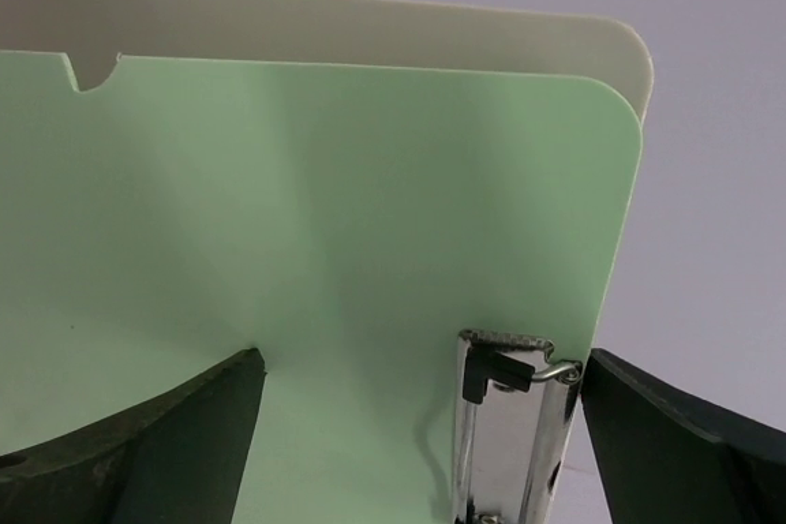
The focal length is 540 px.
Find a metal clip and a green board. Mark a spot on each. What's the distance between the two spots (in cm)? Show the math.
Metal clip: pixel (513, 420), depth: about 13.1 cm
Green board: pixel (186, 213), depth: about 13.0 cm
Offset across the image: about 9.4 cm
Depth offset = 13.1 - 13.0 = 0.1 cm
Distance = sqrt(offset across the image^2 + depth offset^2) = sqrt(9.4^2 + 0.1^2) = 9.4 cm
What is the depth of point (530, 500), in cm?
14.2
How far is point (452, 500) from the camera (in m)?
0.154
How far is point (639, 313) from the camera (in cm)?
34.9
